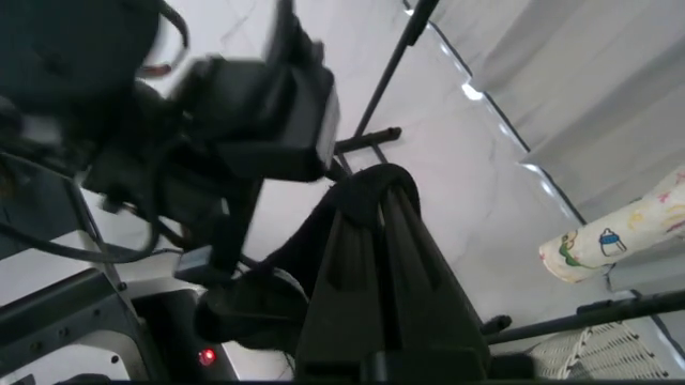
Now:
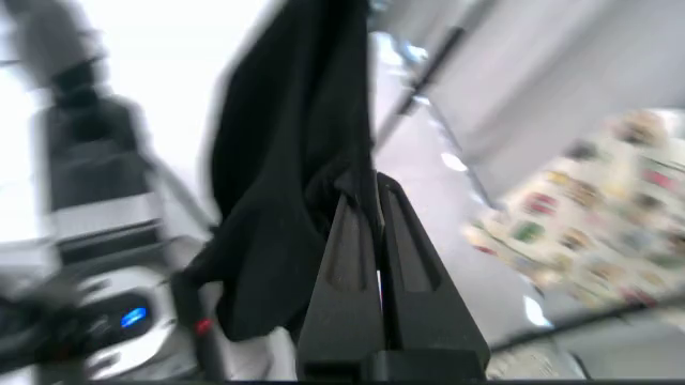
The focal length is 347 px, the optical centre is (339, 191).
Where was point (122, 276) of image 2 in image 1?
[67, 354]
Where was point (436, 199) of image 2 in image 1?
[457, 139]
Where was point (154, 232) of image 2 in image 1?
[105, 279]
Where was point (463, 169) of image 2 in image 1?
[480, 97]
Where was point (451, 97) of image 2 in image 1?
[458, 14]
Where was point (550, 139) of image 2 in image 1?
[590, 44]
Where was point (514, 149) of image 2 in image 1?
[543, 64]
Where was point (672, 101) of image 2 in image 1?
out of view
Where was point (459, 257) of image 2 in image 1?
[493, 201]
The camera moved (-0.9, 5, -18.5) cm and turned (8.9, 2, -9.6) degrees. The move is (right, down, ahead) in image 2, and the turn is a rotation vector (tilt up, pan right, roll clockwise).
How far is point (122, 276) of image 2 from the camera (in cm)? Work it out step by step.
In image 1: (67, 354)
Lens distortion: small
Without the rotation = (67, 354) rotated by (-8.9, -2, 9.6) degrees = (-8, 375)
Parallax in x = -8 − 122 = -130 px
Pixels from centre = -8 − 339 = -347 px
Depth = (focal length × move right − pixels from centre × move ahead) / parallax = (347 × (-0.9) − (-347) × (-18.5)) / (-130) = (-312.3 − 6419.5) / (-130) = -6731.8 / (-130) = 51.8 cm
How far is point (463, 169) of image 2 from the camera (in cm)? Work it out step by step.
In image 1: (480, 97)
Lens distortion: small
Without the rotation = (480, 97) rotated by (-8.9, -2, 9.6) degrees = (472, 176)
Parallax in x = 472 − 463 = 9 px, too small to triangulate
Depth ≈ 178.4 cm
